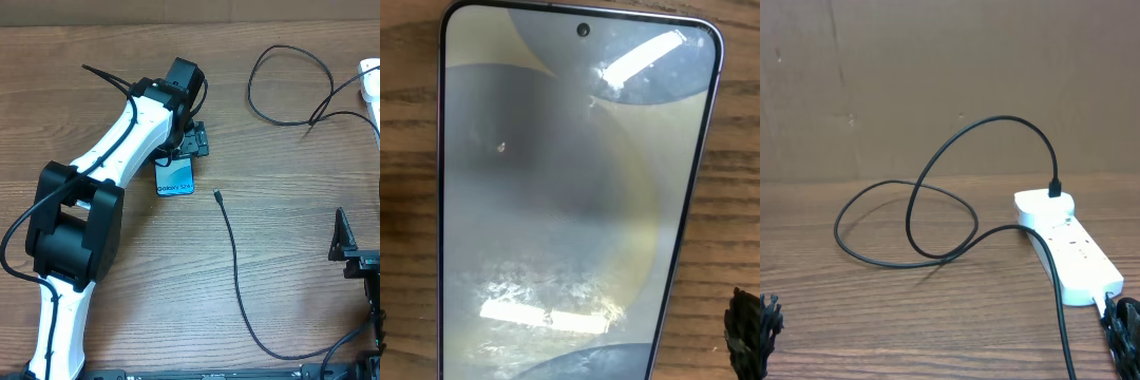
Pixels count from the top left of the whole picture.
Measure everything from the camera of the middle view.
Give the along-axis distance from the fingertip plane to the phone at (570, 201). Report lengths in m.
The phone at (570, 201) is 0.024 meters ahead.

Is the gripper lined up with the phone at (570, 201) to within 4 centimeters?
yes

